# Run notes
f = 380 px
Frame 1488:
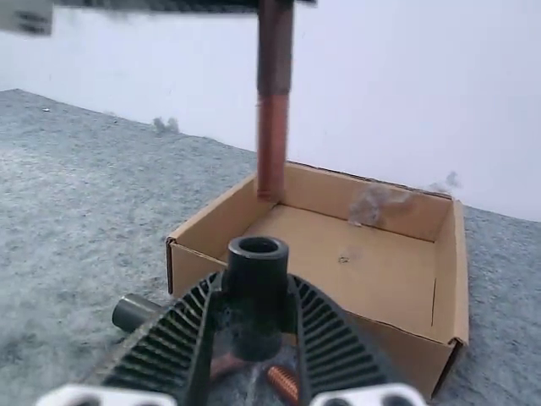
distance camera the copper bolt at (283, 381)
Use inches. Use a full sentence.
The copper bolt at (283, 381) lies at roughly 7.2 inches from the camera.
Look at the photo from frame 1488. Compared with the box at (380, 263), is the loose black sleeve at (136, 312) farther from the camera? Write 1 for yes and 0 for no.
0
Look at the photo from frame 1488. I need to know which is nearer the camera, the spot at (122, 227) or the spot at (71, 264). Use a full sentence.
Between the spot at (122, 227) and the spot at (71, 264), the lens is nearest to the spot at (71, 264).
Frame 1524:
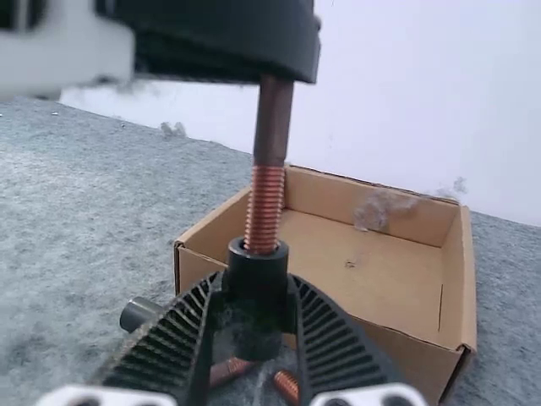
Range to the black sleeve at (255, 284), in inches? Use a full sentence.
Along the camera's viewing axis, the black sleeve at (255, 284) is 4.5 inches out.
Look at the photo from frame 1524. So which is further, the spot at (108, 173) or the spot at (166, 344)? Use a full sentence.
Measured from the camera, the farther of the spot at (108, 173) and the spot at (166, 344) is the spot at (108, 173).
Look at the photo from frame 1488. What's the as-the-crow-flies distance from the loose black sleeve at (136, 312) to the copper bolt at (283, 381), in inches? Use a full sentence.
Between the loose black sleeve at (136, 312) and the copper bolt at (283, 381), the distance is 3.3 inches.
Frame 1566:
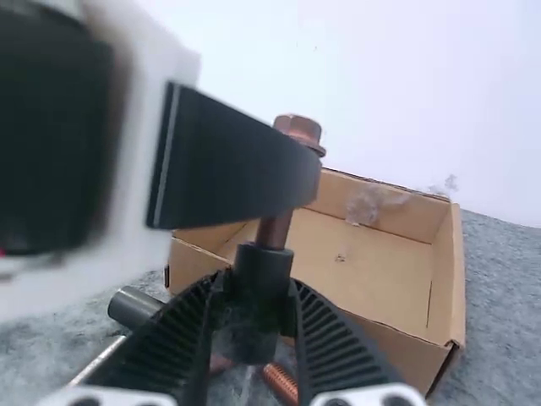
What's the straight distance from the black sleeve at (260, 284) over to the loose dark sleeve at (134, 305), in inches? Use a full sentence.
From the black sleeve at (260, 284) to the loose dark sleeve at (134, 305) it is 4.4 inches.
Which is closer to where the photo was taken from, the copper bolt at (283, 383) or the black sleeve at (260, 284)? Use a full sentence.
Of the black sleeve at (260, 284) and the copper bolt at (283, 383), the one nearer the lens is the black sleeve.
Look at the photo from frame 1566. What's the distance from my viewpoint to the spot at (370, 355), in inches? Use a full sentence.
The distance between the lens and the spot at (370, 355) is 3.5 inches.
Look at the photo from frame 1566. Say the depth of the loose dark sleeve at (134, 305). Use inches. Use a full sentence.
From where the picture was taken, the loose dark sleeve at (134, 305) is about 8.0 inches away.
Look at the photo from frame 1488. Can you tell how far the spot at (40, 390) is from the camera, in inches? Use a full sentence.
Judging by eye, the spot at (40, 390) is 6.6 inches from the camera.
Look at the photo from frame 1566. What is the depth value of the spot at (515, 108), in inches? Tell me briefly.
The depth of the spot at (515, 108) is 15.1 inches.
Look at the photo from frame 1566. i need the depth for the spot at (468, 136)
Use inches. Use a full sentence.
From where the picture was taken, the spot at (468, 136) is about 16.2 inches away.
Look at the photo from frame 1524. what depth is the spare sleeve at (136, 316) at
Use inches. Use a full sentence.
The spare sleeve at (136, 316) is at a depth of 8.0 inches.
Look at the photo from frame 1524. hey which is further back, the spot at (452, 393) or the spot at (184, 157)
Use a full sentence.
Comparing the spot at (184, 157) and the spot at (452, 393), the more distant object is the spot at (184, 157).
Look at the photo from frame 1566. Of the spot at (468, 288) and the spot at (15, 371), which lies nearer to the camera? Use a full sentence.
Checking the spot at (468, 288) against the spot at (15, 371), the one with less depth is the spot at (15, 371).
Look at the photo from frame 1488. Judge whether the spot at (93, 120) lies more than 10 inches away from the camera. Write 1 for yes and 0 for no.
1
